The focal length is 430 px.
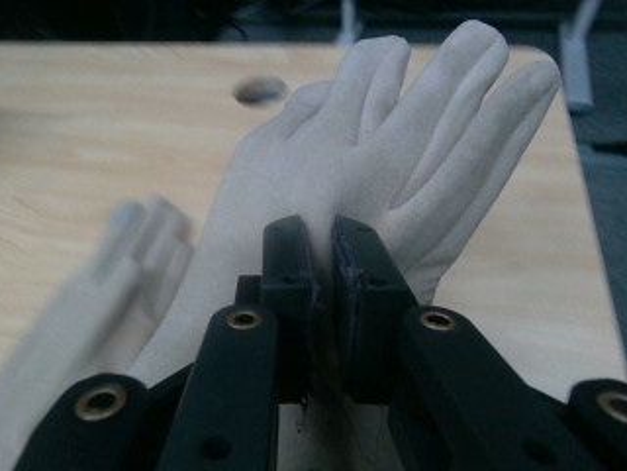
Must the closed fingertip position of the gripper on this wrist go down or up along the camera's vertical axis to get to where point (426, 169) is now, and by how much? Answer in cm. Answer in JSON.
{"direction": "up", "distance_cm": 2.5}

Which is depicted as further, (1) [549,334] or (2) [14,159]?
(2) [14,159]

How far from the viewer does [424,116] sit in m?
0.13

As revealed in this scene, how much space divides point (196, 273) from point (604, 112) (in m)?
1.47

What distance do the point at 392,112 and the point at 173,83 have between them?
1.155ft

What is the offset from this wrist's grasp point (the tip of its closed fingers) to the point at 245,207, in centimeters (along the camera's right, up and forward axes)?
(-1.8, 1.5, 1.0)

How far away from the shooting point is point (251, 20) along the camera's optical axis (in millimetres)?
1834

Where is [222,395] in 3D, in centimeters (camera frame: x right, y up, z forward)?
(-1.2, -2.1, 5.4)

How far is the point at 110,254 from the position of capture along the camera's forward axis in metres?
0.27

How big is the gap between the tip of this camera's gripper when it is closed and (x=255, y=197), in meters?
0.03

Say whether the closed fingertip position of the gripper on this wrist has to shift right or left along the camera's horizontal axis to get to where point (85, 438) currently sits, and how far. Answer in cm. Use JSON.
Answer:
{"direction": "left", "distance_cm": 2.5}

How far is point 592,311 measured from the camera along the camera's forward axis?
0.24m

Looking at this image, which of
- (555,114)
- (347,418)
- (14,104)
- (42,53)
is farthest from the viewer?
(42,53)

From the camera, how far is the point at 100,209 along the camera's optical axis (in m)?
0.31

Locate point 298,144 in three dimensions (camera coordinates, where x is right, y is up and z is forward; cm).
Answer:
(-0.5, 2.8, 13.0)

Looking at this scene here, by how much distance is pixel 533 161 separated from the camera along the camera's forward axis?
31.1 centimetres

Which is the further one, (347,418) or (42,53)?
(42,53)

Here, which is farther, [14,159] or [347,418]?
[14,159]

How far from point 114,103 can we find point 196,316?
0.38 metres

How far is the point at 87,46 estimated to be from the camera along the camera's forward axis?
1.602ft

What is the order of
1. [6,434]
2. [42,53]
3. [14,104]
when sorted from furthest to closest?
1. [42,53]
2. [14,104]
3. [6,434]

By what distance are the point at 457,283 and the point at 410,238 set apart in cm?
14.7

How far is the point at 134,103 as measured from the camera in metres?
0.40

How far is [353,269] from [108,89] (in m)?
0.43

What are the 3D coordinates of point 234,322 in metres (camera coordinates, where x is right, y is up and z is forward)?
(-0.013, -0.014, 0.070)

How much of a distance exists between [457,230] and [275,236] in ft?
0.20

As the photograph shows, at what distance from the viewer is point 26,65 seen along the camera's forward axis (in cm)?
46.9
